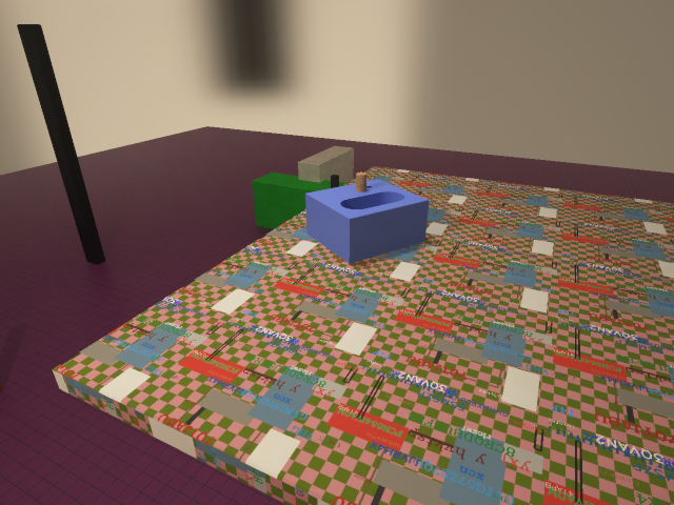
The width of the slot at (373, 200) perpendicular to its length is 5.0 cm.
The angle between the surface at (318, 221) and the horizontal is 90°.
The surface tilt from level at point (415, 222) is 90°.
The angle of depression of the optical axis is 26°.
